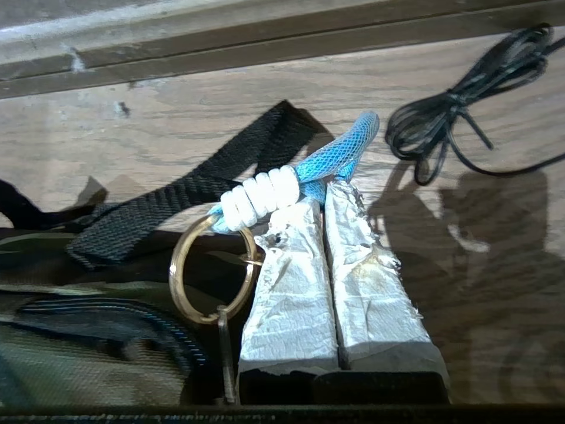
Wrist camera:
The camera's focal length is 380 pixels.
Let me know the depth of the spot at (x=47, y=384). Answer: 119 mm
Is the spot at (x=87, y=108) less than 500 mm away from where the picture was taken? Answer: Yes
Say how far the spot at (x=505, y=196) is from the spot at (x=529, y=368). Answer: 111 mm
The spot at (x=505, y=196) — depth? Answer: 245 mm
Given the spot at (x=56, y=217) and the spot at (x=529, y=368), return the one farther from the camera. Answer: The spot at (x=56, y=217)
What is the depth value of the spot at (x=524, y=205)? Answer: 242 mm
